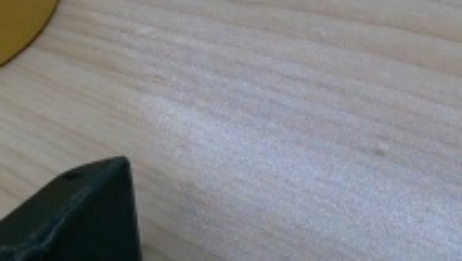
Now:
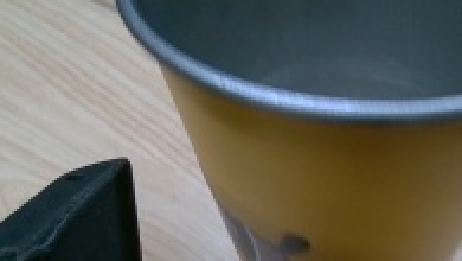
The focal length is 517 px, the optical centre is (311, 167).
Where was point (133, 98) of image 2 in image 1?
out of view
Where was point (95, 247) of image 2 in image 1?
on the gripper
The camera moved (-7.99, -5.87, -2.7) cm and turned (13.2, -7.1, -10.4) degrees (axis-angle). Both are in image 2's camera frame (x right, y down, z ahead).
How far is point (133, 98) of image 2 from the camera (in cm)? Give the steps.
Same point in image 1: out of view, so can't triangulate
Estimated depth ~ 23.1 cm
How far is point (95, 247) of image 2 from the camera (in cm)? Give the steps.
Same point in image 1: it moves with the camera, so can't triangulate
Estimated depth ~ 7.5 cm
